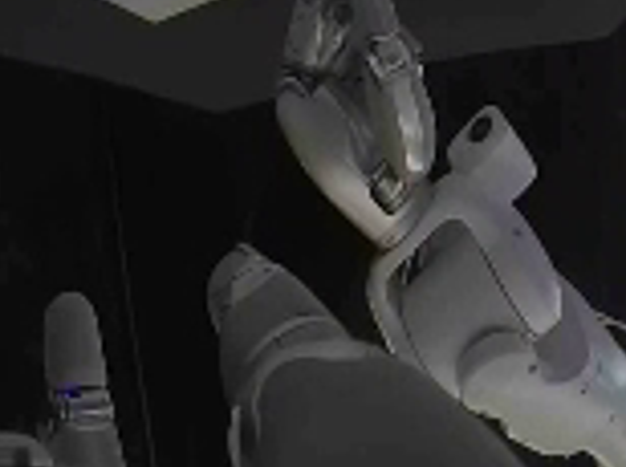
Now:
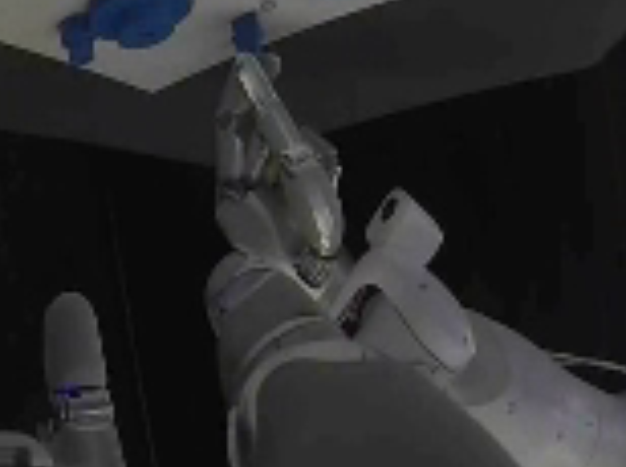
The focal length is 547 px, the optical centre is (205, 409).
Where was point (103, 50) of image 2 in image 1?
out of view
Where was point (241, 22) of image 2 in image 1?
out of view
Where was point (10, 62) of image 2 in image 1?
out of view
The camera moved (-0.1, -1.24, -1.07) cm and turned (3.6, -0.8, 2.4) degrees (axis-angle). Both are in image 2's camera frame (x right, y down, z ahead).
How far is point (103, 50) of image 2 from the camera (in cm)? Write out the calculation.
Match in image 1: out of view, so can't triangulate
Depth ≈ 34.2 cm
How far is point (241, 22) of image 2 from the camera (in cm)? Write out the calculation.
Match in image 1: out of view, so can't triangulate
Depth ≈ 33.9 cm
